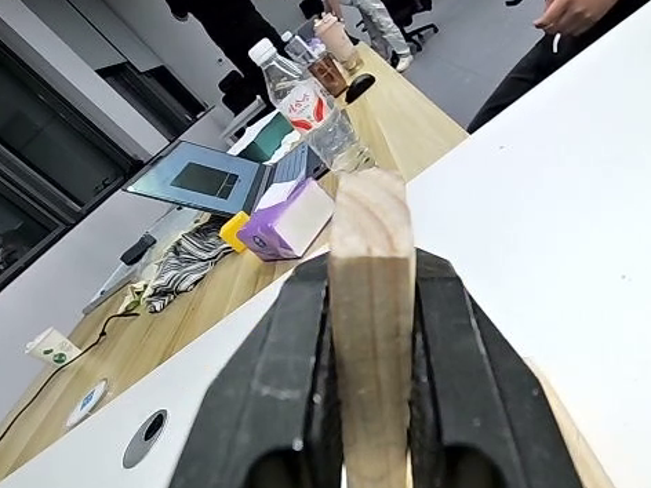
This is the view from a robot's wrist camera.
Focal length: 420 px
true distance point <402, 440> to point <330, 175> (inches) = 26.9
further back: point <402, 440> or point <330, 175> = point <330, 175>
camera depth of point <210, 262> (inches) = 32.4
point <288, 339> depth (inches) = 2.6
point <426, 310> depth from viewpoint (inches) = 2.7
point <148, 326> z-depth (inches) = 31.7
sensor-to-point <644, 327> distance (inches) = 7.4
